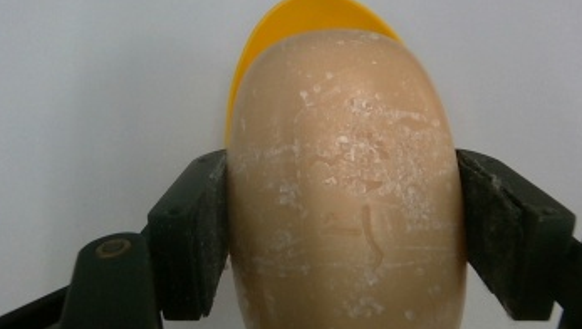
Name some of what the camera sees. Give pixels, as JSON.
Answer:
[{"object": "yellow dish", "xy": [314, 20]}]

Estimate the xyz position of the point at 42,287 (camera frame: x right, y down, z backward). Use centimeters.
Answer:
(-10.3, 5.1, -15.8)

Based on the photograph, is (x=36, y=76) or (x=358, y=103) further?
(x=36, y=76)

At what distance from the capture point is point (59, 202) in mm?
166

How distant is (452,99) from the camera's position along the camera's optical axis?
181 millimetres

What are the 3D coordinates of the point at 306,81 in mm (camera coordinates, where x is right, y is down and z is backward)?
(3, -16, -71)

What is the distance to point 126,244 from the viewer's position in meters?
0.068

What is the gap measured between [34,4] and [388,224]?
20.7 cm

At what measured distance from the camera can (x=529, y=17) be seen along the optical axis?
192mm

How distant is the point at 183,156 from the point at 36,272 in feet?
0.250

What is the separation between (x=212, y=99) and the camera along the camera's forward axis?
0.178 m

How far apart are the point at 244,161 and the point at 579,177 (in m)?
0.185

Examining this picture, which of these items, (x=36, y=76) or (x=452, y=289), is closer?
(x=452, y=289)

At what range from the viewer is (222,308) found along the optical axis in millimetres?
158

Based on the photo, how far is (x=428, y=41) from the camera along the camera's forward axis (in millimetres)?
187

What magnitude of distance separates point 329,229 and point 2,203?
16.4cm

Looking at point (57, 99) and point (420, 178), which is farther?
point (57, 99)

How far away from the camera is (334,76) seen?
7.1cm
